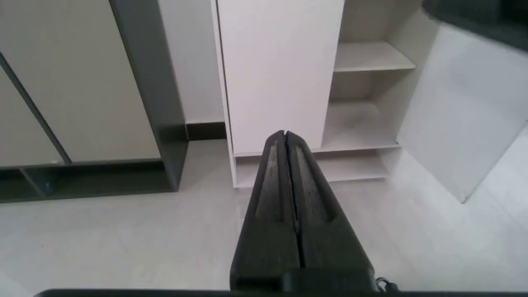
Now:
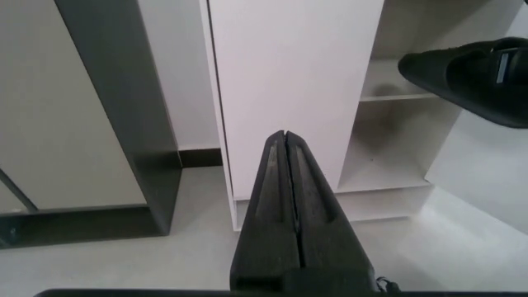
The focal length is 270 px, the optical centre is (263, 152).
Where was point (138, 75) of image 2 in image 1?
[156, 51]
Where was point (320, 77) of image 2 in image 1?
[301, 47]
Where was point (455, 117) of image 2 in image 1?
[414, 84]
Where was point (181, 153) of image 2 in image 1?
[188, 127]
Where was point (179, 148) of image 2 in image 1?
[186, 121]
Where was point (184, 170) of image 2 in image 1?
[190, 142]
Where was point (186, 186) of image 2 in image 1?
[192, 154]
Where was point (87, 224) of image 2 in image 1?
[109, 181]
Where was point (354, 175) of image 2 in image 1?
[334, 139]
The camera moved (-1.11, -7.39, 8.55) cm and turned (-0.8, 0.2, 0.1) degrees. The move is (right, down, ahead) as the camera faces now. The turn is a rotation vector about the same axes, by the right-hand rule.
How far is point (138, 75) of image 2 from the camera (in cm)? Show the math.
In image 1: (156, 51)
Lens distortion: small
Without the rotation = (156, 51) rotated by (0.8, -0.2, -0.1) degrees = (154, 47)
Disparity in y = 47 - 75 = -28 px
Pixels from centre = 47 - 152 = -105 px
Depth = (focal length * move down - pixels from centre * move ahead) / disparity = (270 * (-7.39) - (-105) * 8.55) / (-28) = (-1995.3 - (-897.75)) / (-28) = -1097.55 / (-28) = 39.2 cm
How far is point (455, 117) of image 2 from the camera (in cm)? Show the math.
In image 1: (414, 84)
Lens distortion: small
Without the rotation = (414, 84) rotated by (0.8, -0.2, -0.1) degrees = (413, 80)
Disparity in x = 413 - 455 = -42 px
Pixels from centre = 413 - 263 = 150 px
Depth = (focal length * move right - pixels from centre * move ahead) / disparity = (270 * (-1.11) - 150 * 8.55) / (-42) = (-299.7 - 1282.5) / (-42) = -1582.2 / (-42) = 37.7 cm
